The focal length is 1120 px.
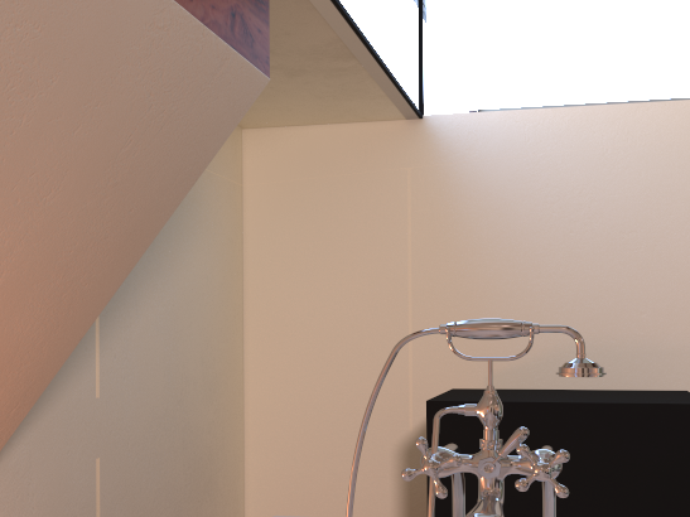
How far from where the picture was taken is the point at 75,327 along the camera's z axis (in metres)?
2.44

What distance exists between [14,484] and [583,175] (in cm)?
277

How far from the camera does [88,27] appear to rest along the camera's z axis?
1710 millimetres

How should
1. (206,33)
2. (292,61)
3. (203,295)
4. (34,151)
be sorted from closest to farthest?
1. (34,151)
2. (206,33)
3. (292,61)
4. (203,295)

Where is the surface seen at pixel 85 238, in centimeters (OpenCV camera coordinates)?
(-51, -4, 218)

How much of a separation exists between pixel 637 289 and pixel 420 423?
3.42 feet

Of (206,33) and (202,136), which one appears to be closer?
(206,33)

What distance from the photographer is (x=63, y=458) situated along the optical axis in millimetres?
3162

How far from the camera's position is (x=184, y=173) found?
2400 millimetres

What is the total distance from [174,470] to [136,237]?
1860mm

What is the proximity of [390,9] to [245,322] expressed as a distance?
149cm

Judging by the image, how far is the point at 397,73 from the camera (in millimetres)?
4553

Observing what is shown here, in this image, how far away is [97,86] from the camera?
1845mm

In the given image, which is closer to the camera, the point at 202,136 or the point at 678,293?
the point at 202,136

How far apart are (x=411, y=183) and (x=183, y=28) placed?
2.94 metres

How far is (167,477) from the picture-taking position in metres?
3.98

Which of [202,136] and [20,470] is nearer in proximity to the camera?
[202,136]

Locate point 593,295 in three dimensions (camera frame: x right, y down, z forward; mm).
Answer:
(1013, 156, 4670)

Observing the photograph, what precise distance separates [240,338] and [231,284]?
267 mm

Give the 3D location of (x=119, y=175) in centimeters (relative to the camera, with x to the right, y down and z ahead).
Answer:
(-43, -16, 213)

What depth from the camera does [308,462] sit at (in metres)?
4.87

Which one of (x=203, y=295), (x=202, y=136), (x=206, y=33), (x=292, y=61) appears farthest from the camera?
(x=203, y=295)

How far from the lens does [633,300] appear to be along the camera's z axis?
4.64 metres
